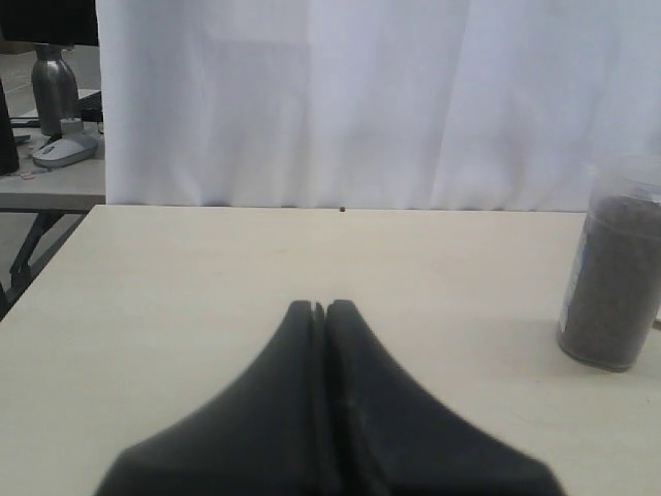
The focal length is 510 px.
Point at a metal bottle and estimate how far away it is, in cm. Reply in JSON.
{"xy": [55, 79], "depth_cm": 90.4}
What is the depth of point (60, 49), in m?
0.899
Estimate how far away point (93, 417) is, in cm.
35.8
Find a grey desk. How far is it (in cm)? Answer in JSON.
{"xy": [53, 186], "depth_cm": 74.1}
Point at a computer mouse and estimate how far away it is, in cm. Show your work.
Location: (63, 152)
Edge pixels: (34, 162), (97, 140)
Apparent span = sqrt((97 - 34)^2 + (162 - 140)^2) = 67 px
Actual span ≈ 11.6 cm
Depth = focal length * actual span / apparent span = 510 * 11.6 / 67 = 88.3 cm
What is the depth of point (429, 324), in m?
0.469
